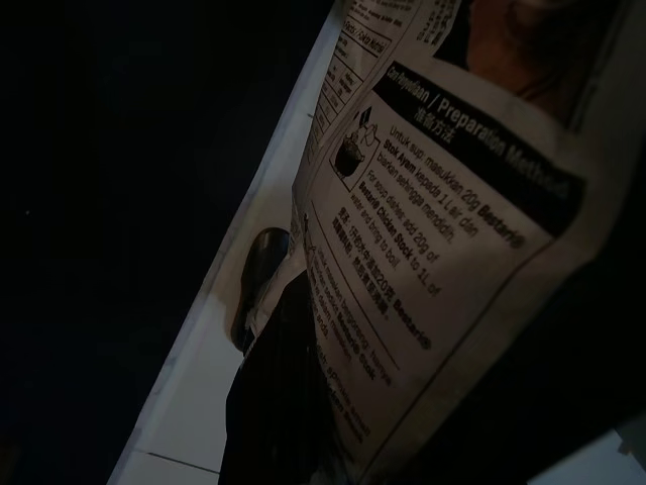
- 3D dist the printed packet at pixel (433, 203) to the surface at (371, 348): 1.0 in.
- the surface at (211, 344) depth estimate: 25.5 in.
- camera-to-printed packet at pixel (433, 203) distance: 2.5 in.
